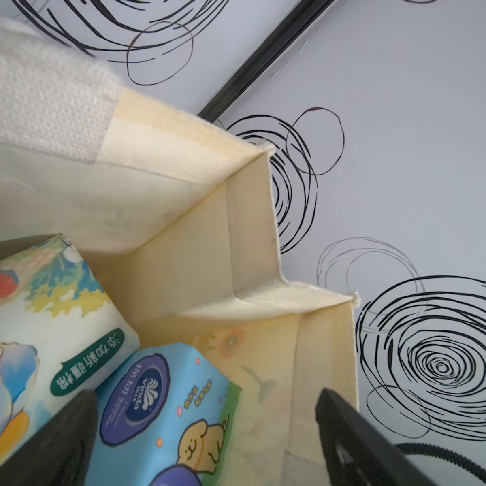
To point right at the canvas bag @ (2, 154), the image-frame shift for the gripper is up.
The axial distance from the jaws to the canvas bag is 3 cm.
The canvas bag is positioned to the gripper's left.
